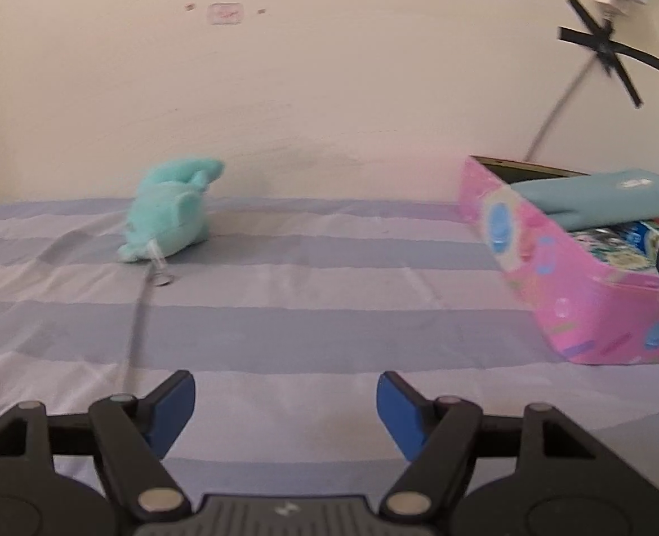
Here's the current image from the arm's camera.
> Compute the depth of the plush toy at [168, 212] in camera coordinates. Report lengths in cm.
about 29.1 centimetres
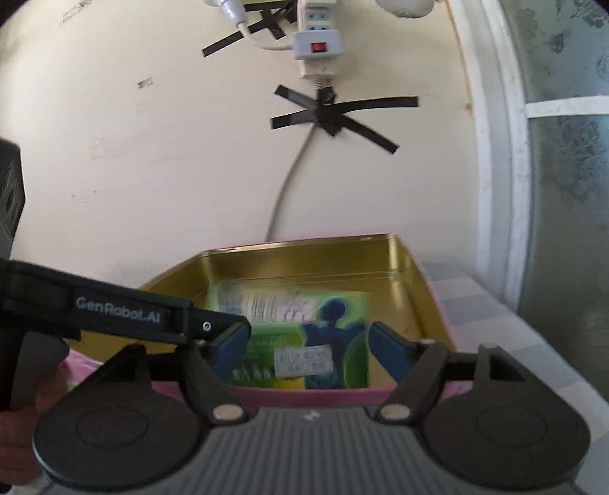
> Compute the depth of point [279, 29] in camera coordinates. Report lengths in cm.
about 33.3 centimetres
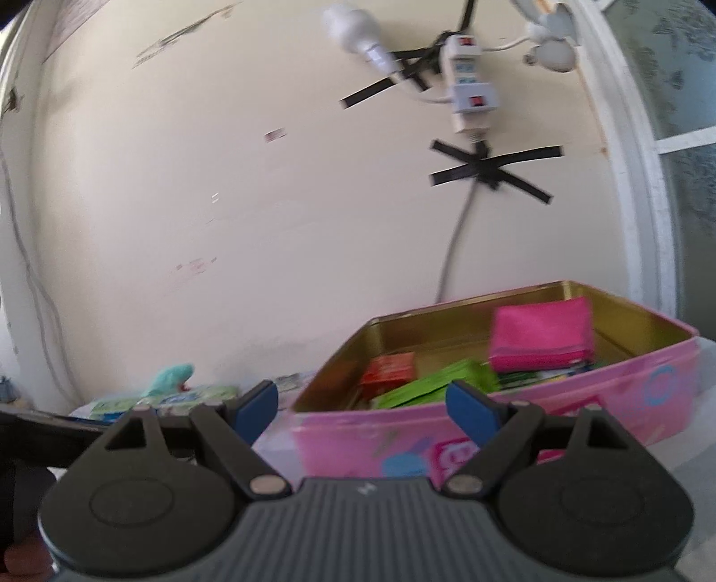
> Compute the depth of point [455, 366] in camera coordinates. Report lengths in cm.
about 28.6 centimetres
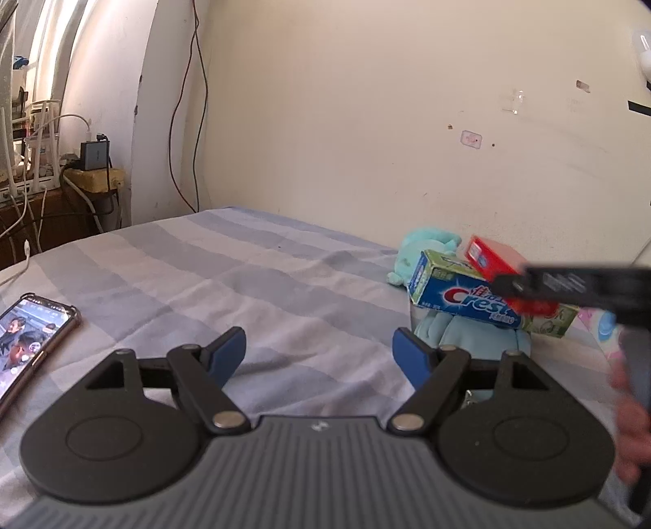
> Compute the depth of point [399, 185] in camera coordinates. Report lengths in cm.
about 48.1 centimetres
